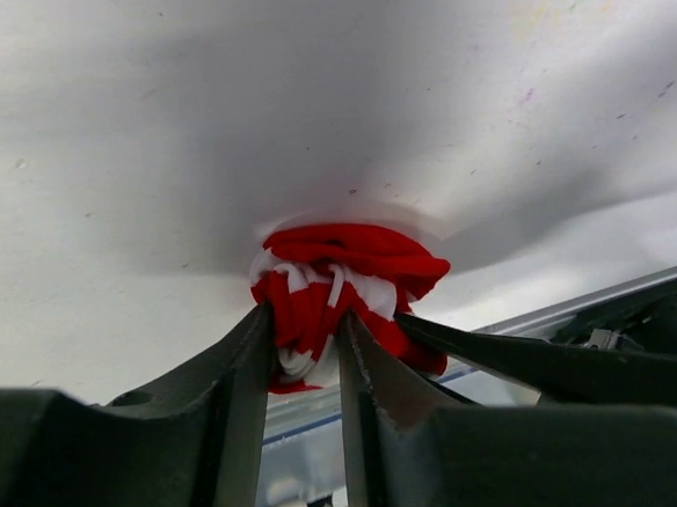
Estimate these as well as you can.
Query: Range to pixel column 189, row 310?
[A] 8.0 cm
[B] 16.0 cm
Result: [B] 16.0 cm
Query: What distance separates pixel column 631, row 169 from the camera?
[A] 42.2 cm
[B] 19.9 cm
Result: [B] 19.9 cm
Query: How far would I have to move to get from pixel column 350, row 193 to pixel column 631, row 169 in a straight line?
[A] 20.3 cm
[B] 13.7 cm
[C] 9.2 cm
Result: [B] 13.7 cm
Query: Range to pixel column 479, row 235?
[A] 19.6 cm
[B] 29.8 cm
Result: [A] 19.6 cm
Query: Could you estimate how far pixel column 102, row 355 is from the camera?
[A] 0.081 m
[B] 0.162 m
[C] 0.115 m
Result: [B] 0.162 m
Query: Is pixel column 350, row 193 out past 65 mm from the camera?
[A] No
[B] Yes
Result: [B] Yes
